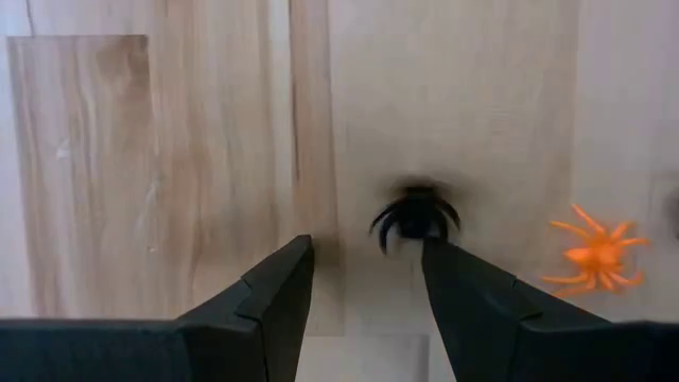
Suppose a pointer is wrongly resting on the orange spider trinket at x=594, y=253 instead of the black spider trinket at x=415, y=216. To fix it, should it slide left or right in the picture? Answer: Left
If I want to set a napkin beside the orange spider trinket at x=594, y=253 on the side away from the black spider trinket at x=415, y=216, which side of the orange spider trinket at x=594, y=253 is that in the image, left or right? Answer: Right
